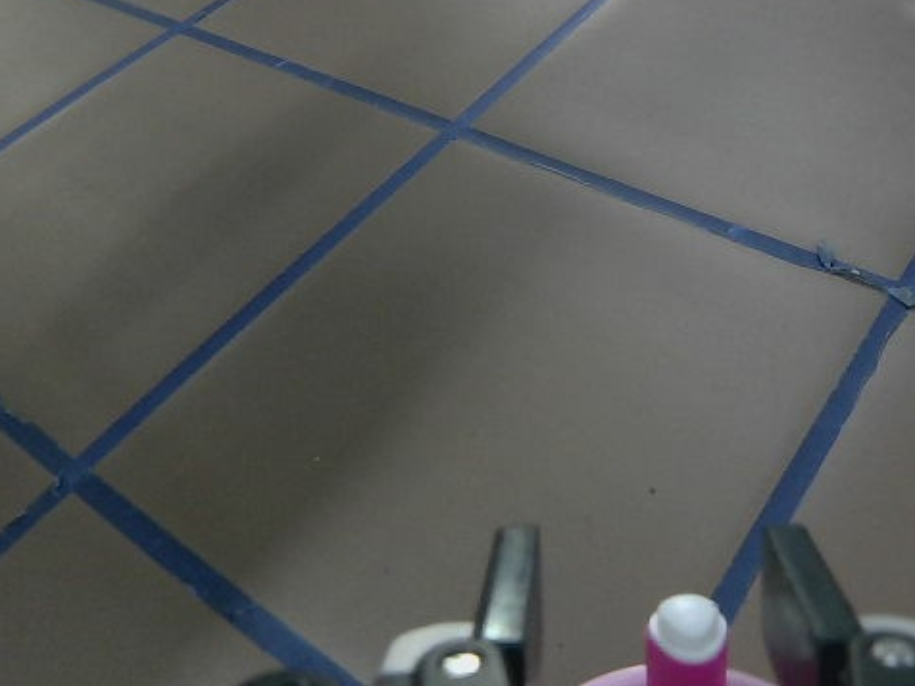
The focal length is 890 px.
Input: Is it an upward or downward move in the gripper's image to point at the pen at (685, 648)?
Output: Down.
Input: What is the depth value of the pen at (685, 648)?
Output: Approx. 0.16 m.
